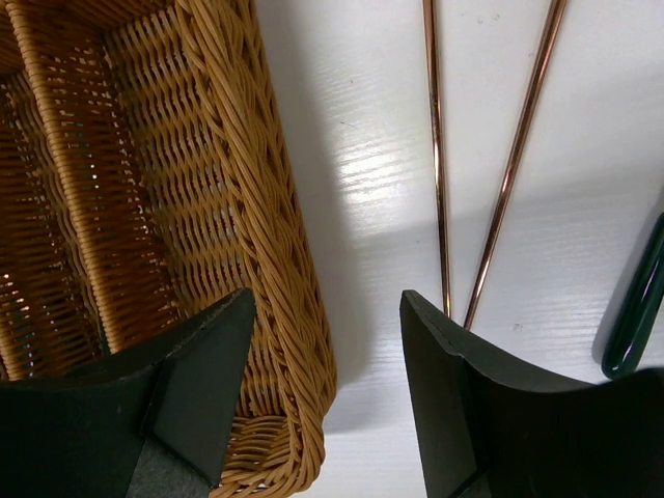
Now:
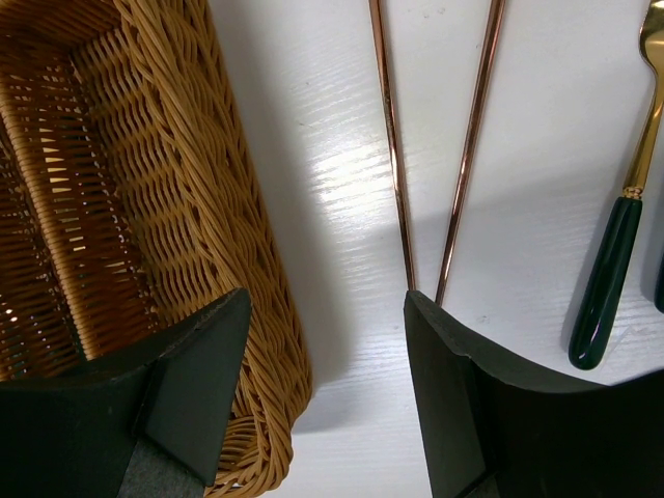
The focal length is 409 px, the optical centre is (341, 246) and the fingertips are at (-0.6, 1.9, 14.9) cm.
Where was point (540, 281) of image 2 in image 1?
[576, 291]
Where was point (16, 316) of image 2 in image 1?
[28, 306]
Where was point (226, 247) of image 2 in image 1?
[271, 244]
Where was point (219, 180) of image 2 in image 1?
[262, 175]
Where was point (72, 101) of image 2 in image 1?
[101, 85]
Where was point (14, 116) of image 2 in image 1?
[47, 98]
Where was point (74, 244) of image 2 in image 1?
[102, 233]
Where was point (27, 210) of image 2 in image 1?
[44, 195]
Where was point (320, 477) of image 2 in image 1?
[339, 479]
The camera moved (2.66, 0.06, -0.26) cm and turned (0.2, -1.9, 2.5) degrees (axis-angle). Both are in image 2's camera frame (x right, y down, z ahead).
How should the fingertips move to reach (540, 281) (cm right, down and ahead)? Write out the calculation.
Match in image 1: (576, 291)
Lens distortion: small
Corrected for the turn = (576, 291) rotated by (-0.2, 1.9, -2.5) degrees = (596, 283)
Parallax in x = 596 - 540 = 56 px
Pixels from centre = 596 - 341 = 255 px
Depth = (focal length * move right - pixels from centre * move ahead) / parallax = (409 * 2.66 - 255 * (-0.26)) / 56 = (1087.94 - (-66.3)) / 56 = 1154.24 / 56 = 20.6 cm
Right of the camera = (x - centre x) * depth / focal length = (540 - 341) * 20.6 / 409 = 10.0 cm
Down from the camera = (y - centre y) * depth / focal length = (281 - 246) * 20.6 / 409 = 1.8 cm
Offset = (right, down, depth) - fingertips = (10.0, 1.8, 20.6) - (-0.6, 1.9, 14.9) = (10.6, -0.1, 5.7) cm
If I closed now, would that point be between the fingertips? no
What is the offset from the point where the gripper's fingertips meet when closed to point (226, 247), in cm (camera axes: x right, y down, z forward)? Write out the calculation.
Match in image 1: (271, 244)
Lens distortion: small
Corrected for the turn = (271, 244) rotated by (-0.2, 1.9, -2.5) degrees = (285, 248)
Parallax in x = 285 - 226 = 59 px
Pixels from centre = 285 - 341 = -56 px
Depth = (focal length * move right - pixels from centre * move ahead) / parallax = (409 * 2.66 - (-56) * (-0.26)) / 59 = (1087.94 - 14.56) / 59 = 1073.38 / 59 = 18.2 cm
Right of the camera = (x - centre x) * depth / focal length = (226 - 341) * 18.2 / 409 = -5.1 cm
Down from the camera = (y - centre y) * depth / focal length = (247 - 246) * 18.2 / 409 = 0.0 cm
Offset = (right, down, depth) - fingertips = (-5.1, 0.0, 18.2) - (-0.6, 1.9, 14.9) = (-4.5, -1.9, 3.3) cm
If I closed now, would that point be between the fingertips? no
